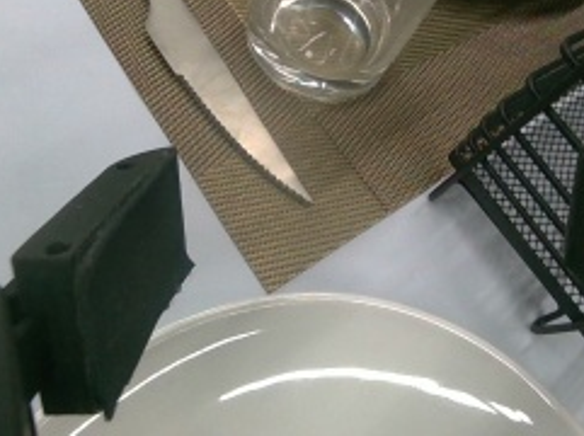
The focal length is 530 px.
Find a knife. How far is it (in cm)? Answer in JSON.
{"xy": [175, 32], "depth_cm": 21.6}
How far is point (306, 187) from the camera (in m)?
0.202
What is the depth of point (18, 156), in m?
0.181
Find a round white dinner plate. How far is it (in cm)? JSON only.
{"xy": [287, 364], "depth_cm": 15.9}
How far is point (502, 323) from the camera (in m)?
0.196
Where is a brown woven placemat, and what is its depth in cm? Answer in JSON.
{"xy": [364, 148], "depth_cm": 21.7}
